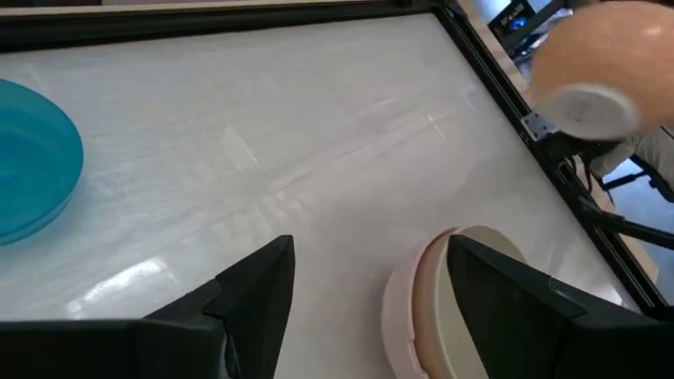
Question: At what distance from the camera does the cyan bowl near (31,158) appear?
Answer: 25.3 cm

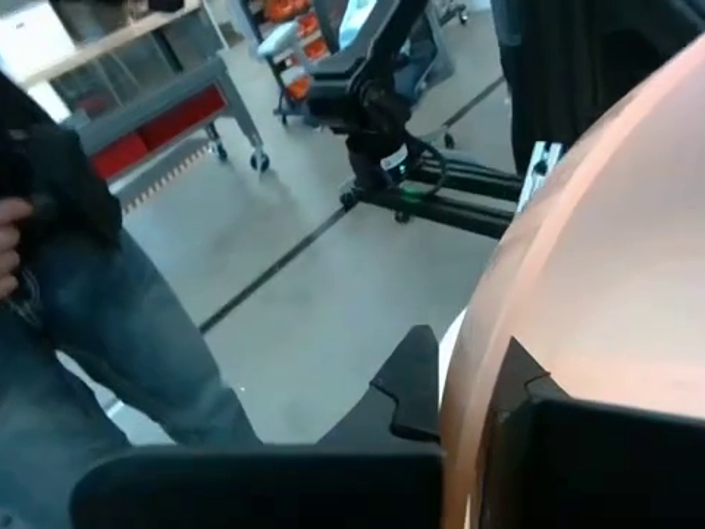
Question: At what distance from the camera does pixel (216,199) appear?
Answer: 288.6 cm

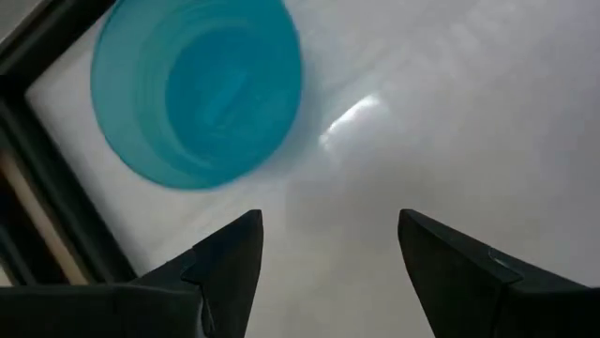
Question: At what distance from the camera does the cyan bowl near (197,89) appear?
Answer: 20.8 cm

